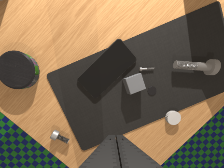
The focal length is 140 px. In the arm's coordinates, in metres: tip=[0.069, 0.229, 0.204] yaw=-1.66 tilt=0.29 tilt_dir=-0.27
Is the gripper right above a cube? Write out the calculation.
Cube: at (134, 84)
Spot straight below the gripper: (100, 97)
Gap right in the picture ≈ 0.078 m
Gap up in the picture ≈ 0.037 m
Picture right, in the arm's axes = (cos(yaw), sin(yaw)) = (cos(-1.66), sin(-1.66)) = (-0.089, -0.996)
Picture up, in the arm's axes = (-sin(yaw), cos(yaw)) = (0.996, -0.089)
Move = gap right · picture right + gap up · picture up = 0.078 · (-0.089, -0.996) + 0.037 · (0.996, -0.089) = (0.030, -0.081) m
New position = tip + move = (0.069, 0.229) + (0.030, -0.081) = (0.099, 0.148) m
Distance to move = √(0.030² + (-0.081)²) = 0.086 m
Lined up (within 0.02 m)? 0.086 ≥ 0.02, so no
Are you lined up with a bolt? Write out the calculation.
Bolt: at (146, 68)
Spot straight below the gripper: (100, 97)
Gap right in the picture ≈ 0.115 m
Gap up in the picture ≈ 0.074 m
Picture right, in the arm's axes = (cos(yaw), sin(yaw)) = (cos(-1.66), sin(-1.66)) = (-0.089, -0.996)
Picture up, in the arm's axes = (-sin(yaw), cos(yaw)) = (0.996, -0.089)
Move = gap right · picture right + gap up · picture up = 0.115 · (-0.089, -0.996) + 0.074 · (0.996, -0.089) = (0.063, -0.121) m
New position = tip + move = (0.069, 0.229) + (0.063, -0.121) = (0.132, 0.108) m
Distance to move = √(0.063² + (-0.121)²) = 0.136 m
Lined up (within 0.02 m)? 0.136 ≥ 0.02, so no
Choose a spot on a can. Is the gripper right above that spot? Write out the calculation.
Can: at (17, 70)
Spot straight below the gripper: (100, 97)
Gap right in the picture ≈ -0.185 m
Gap up in the picture ≈ 0.063 m
Picture right, in the arm's axes = (cos(yaw), sin(yaw)) = (cos(-1.66), sin(-1.66)) = (-0.089, -0.996)
Picture up, in the arm's axes = (-sin(yaw), cos(yaw)) = (0.996, -0.089)
Move = gap right · picture right + gap up · picture up = -0.185 · (-0.089, -0.996) + 0.063 · (0.996, -0.089) = (0.079, 0.179) m
New position = tip + move = (0.069, 0.229) + (0.079, 0.179) = (0.148, 0.408) m
Distance to move = √(0.079² + 0.179²) = 0.196 m
Lined up (within 0.02 m)? 0.196 ≥ 0.02, so no
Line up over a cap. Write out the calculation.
Cap: at (173, 117)
Spot straight below the gripper: (100, 97)
Gap right in the picture ≈ 0.193 m
Gap up in the picture ≈ -0.050 m
Picture right, in the arm's axes = (cos(yaw), sin(yaw)) = (cos(-1.66), sin(-1.66)) = (-0.089, -0.996)
Picture up, in the arm's axes = (-sin(yaw), cos(yaw)) = (0.996, -0.089)
Move = gap right · picture right + gap up · picture up = 0.193 · (-0.089, -0.996) + (-0.050) · (0.996, -0.089) = (-0.067, -0.188) m
New position = tip + move = (0.069, 0.229) + (-0.067, -0.188) = (0.002, 0.041) m
Distance to move = √((-0.067)² + (-0.188)²) = 0.200 m
Already lined up (within 0.02 m)? 0.200 ≥ 0.02, so no
